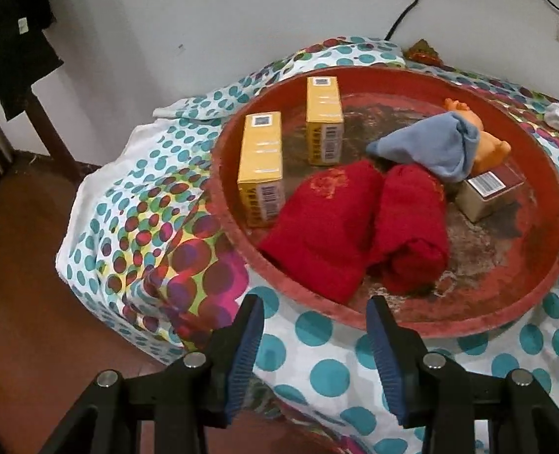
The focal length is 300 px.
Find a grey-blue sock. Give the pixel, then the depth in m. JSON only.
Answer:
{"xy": [437, 147], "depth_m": 0.200}

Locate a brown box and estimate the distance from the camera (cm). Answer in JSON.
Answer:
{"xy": [491, 191], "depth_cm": 19.9}

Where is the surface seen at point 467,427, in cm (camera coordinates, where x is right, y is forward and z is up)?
(4.0, 4.6, -4.5)

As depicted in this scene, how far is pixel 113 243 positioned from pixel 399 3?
0.573 metres

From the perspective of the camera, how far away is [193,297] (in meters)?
0.210

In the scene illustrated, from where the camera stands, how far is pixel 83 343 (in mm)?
834

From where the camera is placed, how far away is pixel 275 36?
49.1 cm

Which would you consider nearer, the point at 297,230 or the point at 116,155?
the point at 297,230

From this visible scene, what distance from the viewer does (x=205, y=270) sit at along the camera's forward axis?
0.729 ft

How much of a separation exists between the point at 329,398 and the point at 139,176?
0.476 metres

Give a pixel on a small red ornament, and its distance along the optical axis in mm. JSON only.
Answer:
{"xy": [425, 51], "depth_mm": 394}

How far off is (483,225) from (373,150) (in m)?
0.121

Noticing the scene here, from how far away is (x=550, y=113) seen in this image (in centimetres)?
27.8

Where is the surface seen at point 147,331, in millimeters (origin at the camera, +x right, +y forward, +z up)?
(-180, 365, -139)

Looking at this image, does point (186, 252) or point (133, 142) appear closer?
point (186, 252)

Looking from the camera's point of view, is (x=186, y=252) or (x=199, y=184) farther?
(x=199, y=184)

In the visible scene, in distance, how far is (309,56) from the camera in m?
0.397

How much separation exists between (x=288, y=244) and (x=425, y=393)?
14.6 cm

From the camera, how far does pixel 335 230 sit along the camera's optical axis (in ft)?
0.617

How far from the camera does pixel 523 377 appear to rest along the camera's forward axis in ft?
0.181
